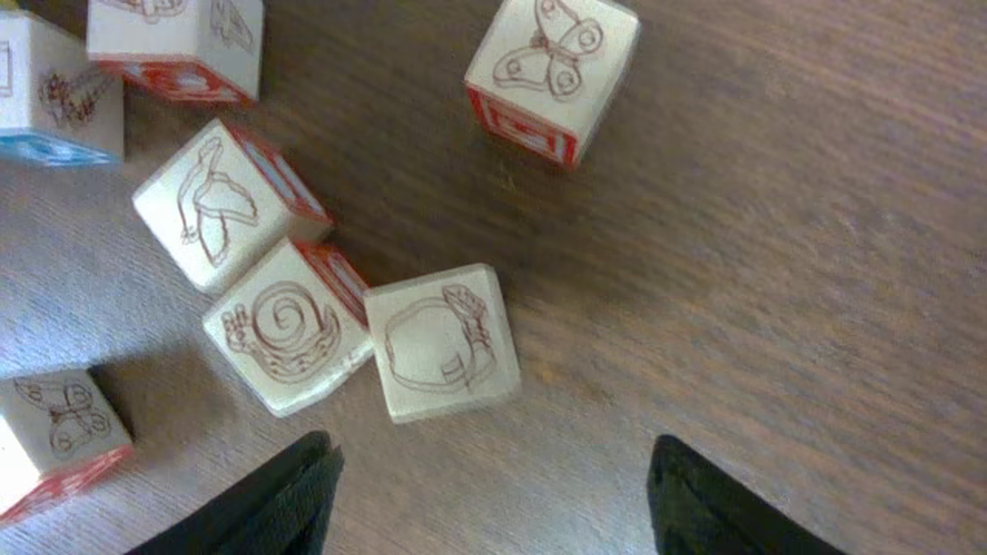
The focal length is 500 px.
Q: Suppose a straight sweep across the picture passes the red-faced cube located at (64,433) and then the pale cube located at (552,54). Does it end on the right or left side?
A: Right.
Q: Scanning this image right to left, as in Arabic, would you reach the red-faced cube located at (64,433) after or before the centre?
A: After.
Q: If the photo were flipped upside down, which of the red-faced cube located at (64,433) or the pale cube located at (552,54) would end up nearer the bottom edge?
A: The pale cube.
